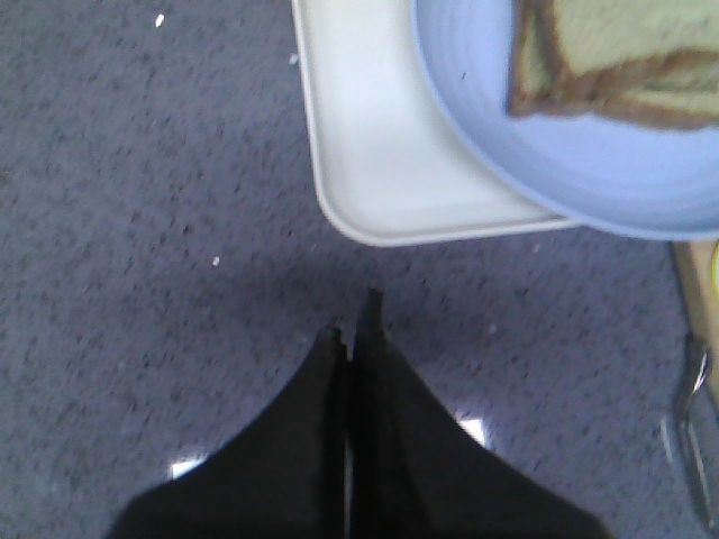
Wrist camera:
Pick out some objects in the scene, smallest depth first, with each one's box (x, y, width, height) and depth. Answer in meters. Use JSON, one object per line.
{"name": "bread slice", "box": [537, 0, 182, 99], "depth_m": 0.255}
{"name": "wooden cutting board", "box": [674, 240, 45, 159], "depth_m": 0.269}
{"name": "bread slice", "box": [508, 0, 211, 129], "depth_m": 0.271}
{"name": "blue plate", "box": [412, 0, 307, 240], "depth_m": 0.281}
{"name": "white plastic tray", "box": [292, 0, 279, 246], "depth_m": 0.286}

